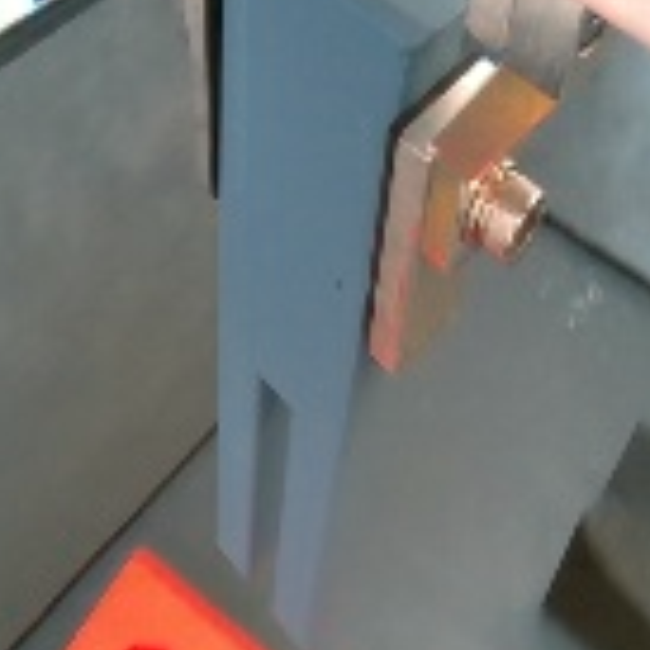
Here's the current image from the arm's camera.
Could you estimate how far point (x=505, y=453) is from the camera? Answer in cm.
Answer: ~49.3 cm
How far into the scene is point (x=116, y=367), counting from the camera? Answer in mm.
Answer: ~446 mm
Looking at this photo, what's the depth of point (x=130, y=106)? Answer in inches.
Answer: ~18.1 in
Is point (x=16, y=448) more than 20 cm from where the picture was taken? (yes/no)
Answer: yes
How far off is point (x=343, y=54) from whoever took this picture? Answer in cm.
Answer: ~11.6 cm
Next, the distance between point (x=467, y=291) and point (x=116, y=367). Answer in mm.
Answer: ~267 mm
